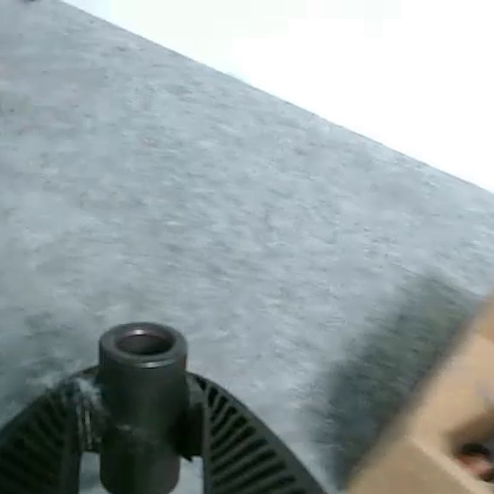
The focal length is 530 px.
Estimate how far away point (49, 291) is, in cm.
25.1
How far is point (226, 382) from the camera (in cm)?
23.6
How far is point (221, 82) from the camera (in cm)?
44.1
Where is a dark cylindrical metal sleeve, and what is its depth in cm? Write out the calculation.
Pixel: (141, 378)
Edge pixels: (106, 411), (183, 411)
Size in the image = 183 - 106 = 77 px
Actual size ≈ 1.5 cm
Distance = focal length · actual size / size in the image = 530 · 1.5 / 77 = 10.3 cm
